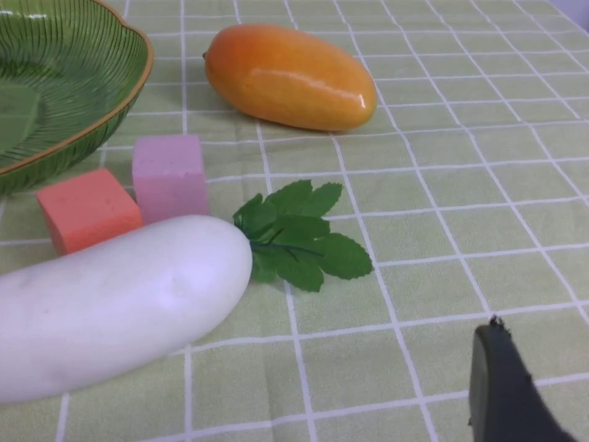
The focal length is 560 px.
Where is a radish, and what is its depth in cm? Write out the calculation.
Location: (62, 324)
Opposite edges: (70, 254), (112, 377)
Size in pixels = sqrt((112 - 70)**2 + (377 - 254)**2) = 130 px
Actual size ~ 4.9 cm
Depth = focal length * actual size / size in pixels = 560 * 4.9 / 130 = 21.1 cm
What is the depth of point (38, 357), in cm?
19.4
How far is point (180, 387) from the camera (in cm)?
23.3
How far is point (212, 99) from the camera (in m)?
0.399
